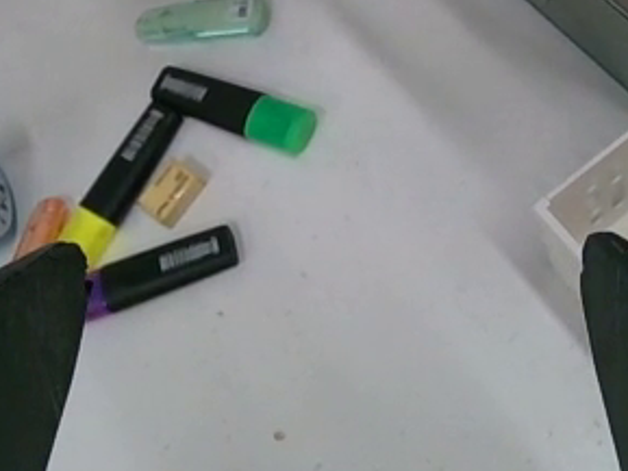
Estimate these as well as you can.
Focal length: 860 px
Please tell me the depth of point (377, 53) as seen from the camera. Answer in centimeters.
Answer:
Roughly 46.4 cm.
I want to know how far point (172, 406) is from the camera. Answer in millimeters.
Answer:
Roughly 444 mm.
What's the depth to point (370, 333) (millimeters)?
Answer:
Roughly 419 mm.
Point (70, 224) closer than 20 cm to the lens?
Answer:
No.
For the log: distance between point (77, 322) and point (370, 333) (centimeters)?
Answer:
Roughly 28.0 cm.
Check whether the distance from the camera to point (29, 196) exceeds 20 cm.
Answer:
Yes.
